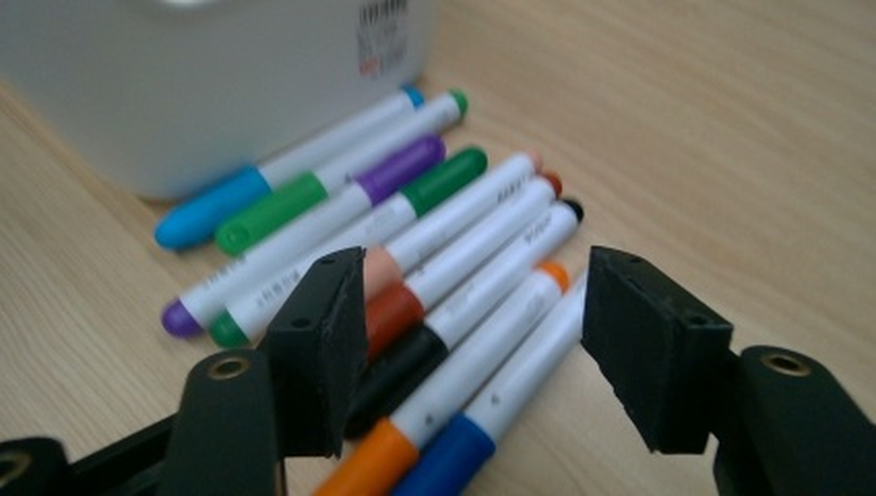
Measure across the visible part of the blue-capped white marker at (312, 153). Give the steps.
Actual span ≈ 13.3 cm
Edges: (157, 243), (418, 92)
Span in the image = √((418 − 157)² + (243 − 92)²) = 302 px
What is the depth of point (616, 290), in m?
0.09
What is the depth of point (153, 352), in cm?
16.3
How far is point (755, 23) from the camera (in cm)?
29.9
